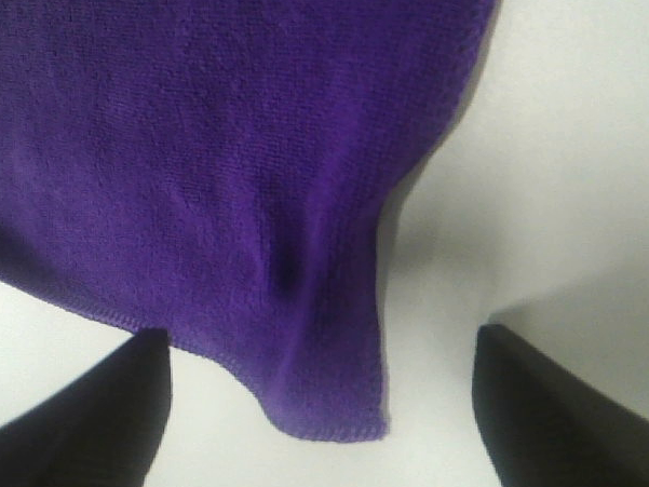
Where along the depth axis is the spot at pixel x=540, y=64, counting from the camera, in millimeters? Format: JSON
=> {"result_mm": 97}
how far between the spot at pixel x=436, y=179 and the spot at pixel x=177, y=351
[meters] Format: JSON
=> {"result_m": 0.10}
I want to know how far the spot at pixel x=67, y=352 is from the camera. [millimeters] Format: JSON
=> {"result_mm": 203}
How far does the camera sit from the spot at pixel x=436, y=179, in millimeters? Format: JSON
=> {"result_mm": 114}
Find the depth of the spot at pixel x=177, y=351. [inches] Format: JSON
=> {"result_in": 7}
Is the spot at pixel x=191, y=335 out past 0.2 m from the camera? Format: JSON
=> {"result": false}
